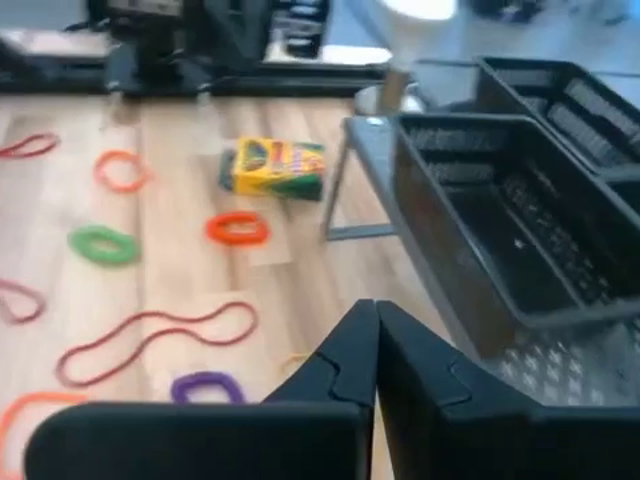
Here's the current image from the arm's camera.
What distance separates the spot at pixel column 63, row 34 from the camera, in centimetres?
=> 66.0
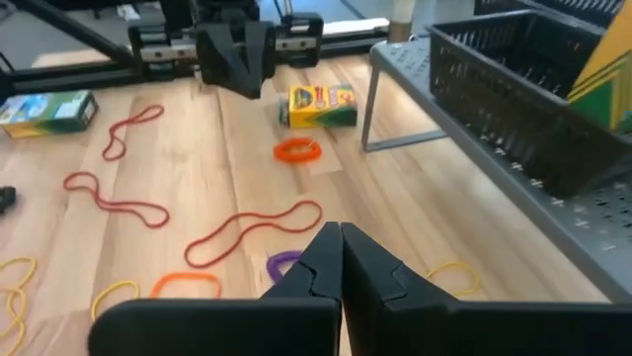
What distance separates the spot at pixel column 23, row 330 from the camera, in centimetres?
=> 26.2
